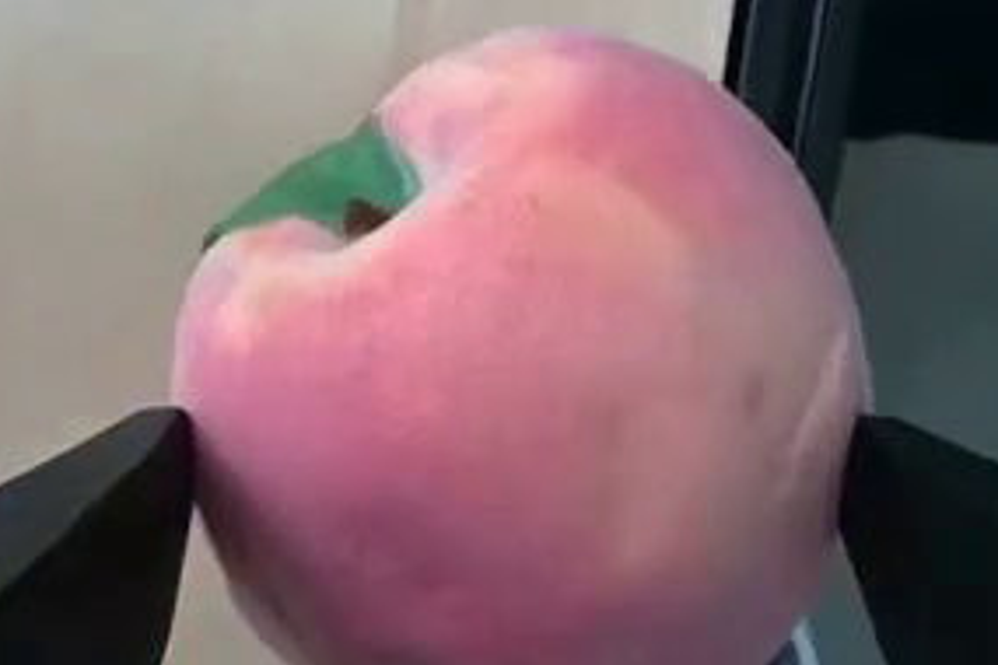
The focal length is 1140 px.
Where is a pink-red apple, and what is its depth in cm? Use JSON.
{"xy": [516, 383], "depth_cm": 9.0}
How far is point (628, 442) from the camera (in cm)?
9.1
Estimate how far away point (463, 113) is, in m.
0.103
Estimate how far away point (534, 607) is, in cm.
9.1
